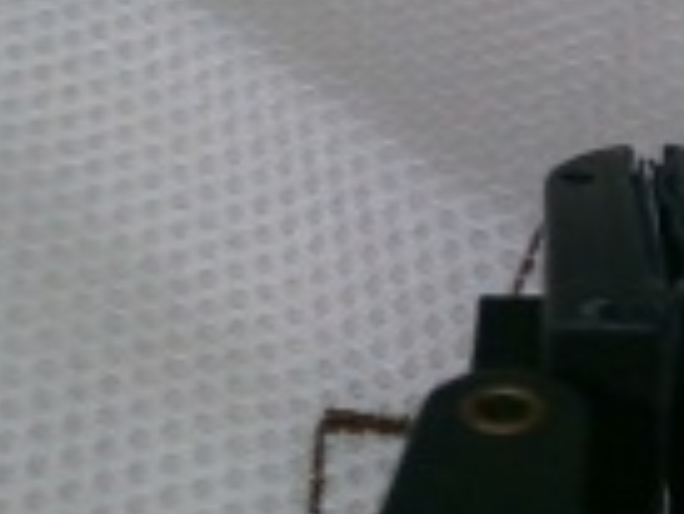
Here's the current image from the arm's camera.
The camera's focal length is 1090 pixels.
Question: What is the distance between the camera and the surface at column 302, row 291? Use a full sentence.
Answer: The surface at column 302, row 291 is at a depth of 15.7cm.

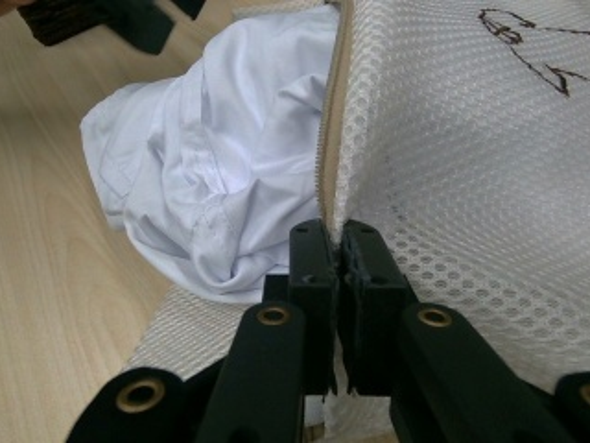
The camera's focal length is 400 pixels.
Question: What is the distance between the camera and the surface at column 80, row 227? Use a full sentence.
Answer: The surface at column 80, row 227 is at a depth of 22.1cm.

